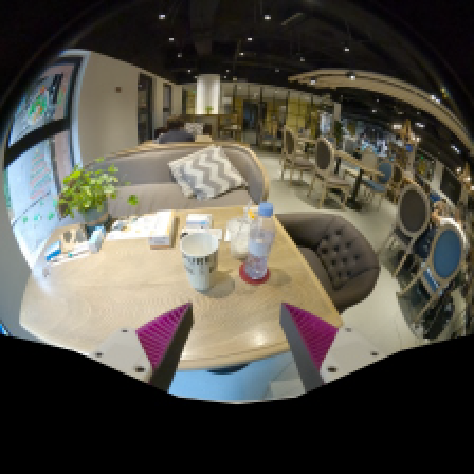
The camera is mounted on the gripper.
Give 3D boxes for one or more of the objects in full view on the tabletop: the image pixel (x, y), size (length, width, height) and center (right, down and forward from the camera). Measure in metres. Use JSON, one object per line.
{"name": "white paper cup", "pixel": [199, 252], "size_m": [0.090, 0.089, 0.131], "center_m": [-0.090, 0.068, 0.456]}

